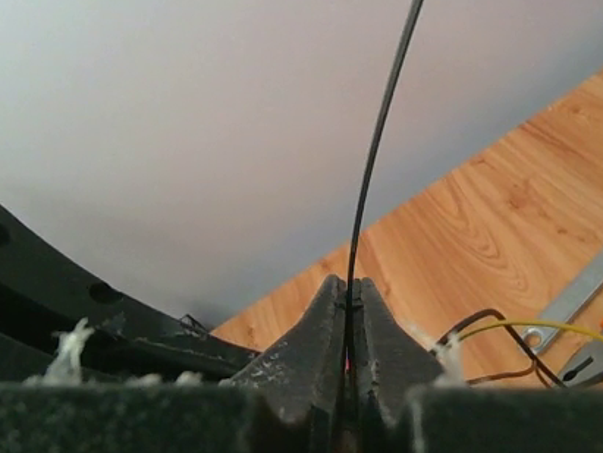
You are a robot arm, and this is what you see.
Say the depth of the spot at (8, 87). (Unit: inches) About 22.5 in from the camera.
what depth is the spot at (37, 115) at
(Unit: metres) Roughly 0.595 m from the viewpoint.
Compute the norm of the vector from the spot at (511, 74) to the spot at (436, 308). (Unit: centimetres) It comes to 31.8 cm.
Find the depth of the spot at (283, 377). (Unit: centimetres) The depth is 8.3 cm.
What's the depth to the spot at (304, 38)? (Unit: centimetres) 60.6 cm, roughly.
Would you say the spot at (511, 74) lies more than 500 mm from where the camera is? yes
